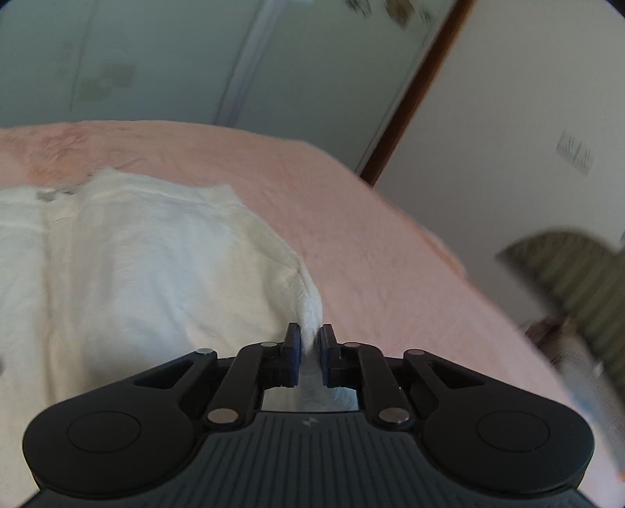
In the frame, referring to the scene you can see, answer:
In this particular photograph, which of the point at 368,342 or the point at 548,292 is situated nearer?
the point at 368,342

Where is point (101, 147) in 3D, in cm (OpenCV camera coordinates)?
(-25.1, -13.9, 26.1)

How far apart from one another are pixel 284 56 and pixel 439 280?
2.677 feet

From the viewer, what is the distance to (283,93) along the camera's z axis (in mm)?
862

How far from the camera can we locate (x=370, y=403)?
0.06 m

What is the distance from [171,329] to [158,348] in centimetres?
1.3

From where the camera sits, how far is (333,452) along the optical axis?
49mm

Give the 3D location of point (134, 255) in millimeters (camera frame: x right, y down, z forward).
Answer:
(-88, -4, 126)

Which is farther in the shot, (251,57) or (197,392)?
(251,57)

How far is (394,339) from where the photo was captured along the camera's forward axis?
25.5 centimetres

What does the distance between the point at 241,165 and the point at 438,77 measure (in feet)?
4.10

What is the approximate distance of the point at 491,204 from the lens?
1.03 metres

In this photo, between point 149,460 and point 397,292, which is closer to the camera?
point 149,460

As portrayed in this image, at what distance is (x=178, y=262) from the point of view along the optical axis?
0.14m

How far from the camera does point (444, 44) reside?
0.99m

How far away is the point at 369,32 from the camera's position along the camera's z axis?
2.705ft

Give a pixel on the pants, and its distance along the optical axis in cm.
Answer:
[156,281], 12.5 cm

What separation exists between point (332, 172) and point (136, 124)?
344 millimetres
